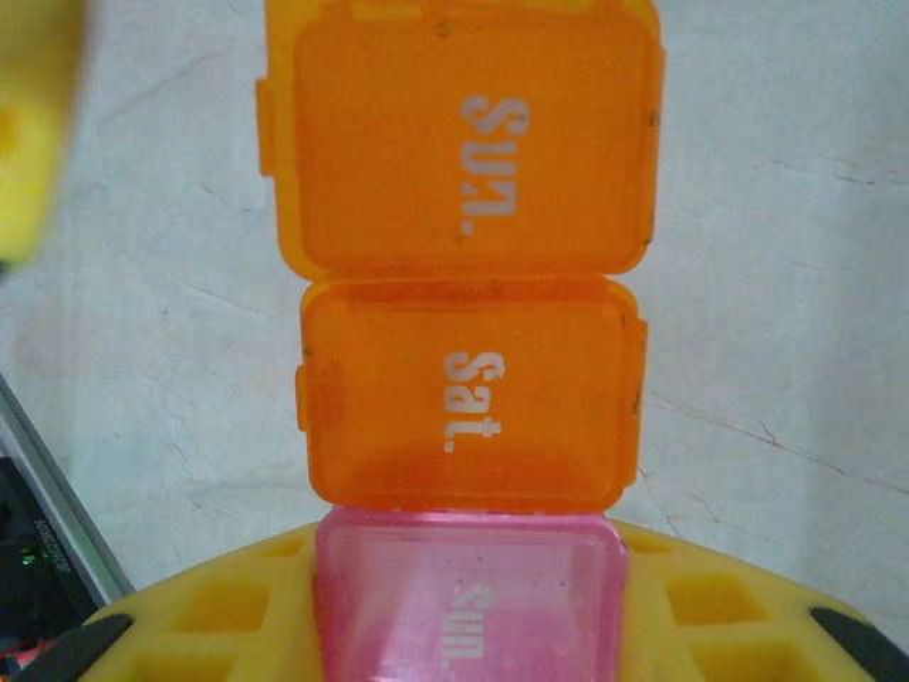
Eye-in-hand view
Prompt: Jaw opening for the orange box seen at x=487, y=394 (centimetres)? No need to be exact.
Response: 3 cm

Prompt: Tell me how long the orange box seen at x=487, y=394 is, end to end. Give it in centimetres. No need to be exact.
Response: 4 cm

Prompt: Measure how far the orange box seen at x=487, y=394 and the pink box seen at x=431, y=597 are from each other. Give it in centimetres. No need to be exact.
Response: 3 cm

